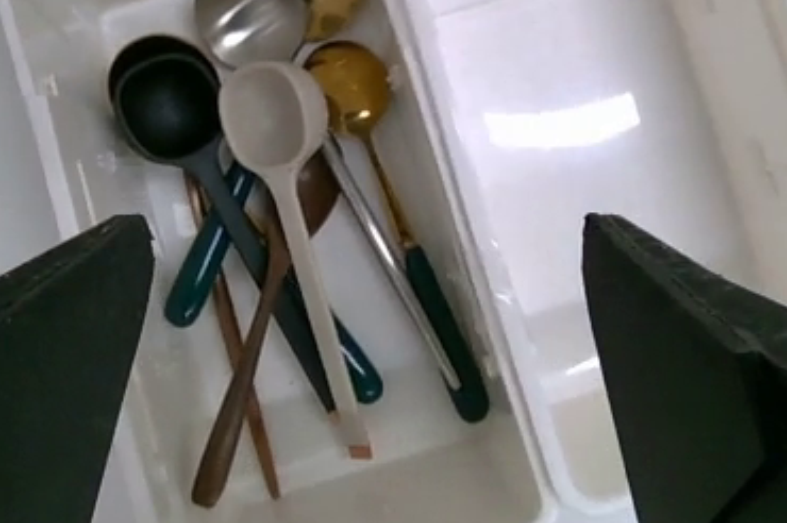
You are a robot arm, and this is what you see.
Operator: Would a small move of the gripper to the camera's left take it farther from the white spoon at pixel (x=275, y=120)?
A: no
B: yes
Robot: A
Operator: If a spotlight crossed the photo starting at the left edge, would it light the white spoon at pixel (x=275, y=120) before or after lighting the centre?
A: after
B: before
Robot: B
